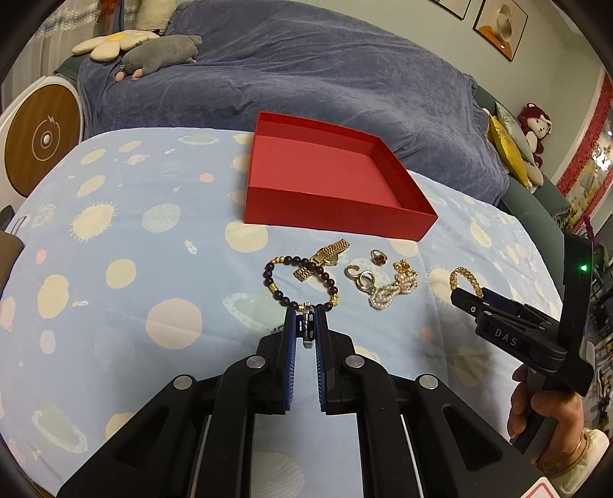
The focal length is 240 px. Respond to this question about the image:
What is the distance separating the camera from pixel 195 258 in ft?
0.676

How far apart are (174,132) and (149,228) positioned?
252 mm

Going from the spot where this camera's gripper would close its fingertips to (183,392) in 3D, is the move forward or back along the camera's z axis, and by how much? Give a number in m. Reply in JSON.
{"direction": "back", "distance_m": 0.077}

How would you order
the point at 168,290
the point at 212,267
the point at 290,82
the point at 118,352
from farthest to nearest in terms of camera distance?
the point at 290,82 → the point at 212,267 → the point at 168,290 → the point at 118,352

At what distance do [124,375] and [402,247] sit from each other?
12.89 inches

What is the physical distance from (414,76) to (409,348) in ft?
4.848

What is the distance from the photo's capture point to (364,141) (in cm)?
42.2

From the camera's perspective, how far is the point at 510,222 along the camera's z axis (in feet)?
1.708

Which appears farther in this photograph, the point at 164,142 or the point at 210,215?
the point at 164,142

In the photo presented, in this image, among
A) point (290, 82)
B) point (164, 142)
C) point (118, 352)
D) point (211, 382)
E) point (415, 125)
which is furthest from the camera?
point (415, 125)

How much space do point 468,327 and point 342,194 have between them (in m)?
0.249

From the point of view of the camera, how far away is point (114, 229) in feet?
0.640

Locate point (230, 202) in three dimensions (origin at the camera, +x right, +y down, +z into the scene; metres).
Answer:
(-0.091, -0.066, 0.264)

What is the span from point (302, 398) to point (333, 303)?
8.9 cm

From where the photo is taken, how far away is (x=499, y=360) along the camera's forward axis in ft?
0.703

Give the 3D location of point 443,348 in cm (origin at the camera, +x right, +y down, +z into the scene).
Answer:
(14.5, 9.7, 21.1)

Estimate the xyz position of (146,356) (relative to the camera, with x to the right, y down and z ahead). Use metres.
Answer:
(-0.123, 0.075, 0.139)

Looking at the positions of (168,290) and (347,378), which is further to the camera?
(168,290)

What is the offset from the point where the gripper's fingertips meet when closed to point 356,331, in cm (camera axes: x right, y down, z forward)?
(4.3, 3.1, 7.2)

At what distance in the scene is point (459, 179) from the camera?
91.5 cm

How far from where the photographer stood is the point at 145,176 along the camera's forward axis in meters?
0.256

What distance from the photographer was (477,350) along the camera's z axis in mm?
217

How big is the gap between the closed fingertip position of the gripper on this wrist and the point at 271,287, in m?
0.082

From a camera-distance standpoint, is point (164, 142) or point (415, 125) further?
point (415, 125)

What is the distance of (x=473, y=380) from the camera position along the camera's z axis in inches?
7.51

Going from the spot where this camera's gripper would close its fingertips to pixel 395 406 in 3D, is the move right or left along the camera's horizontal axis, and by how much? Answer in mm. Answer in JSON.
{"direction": "right", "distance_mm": 23}

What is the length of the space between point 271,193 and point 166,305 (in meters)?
0.140
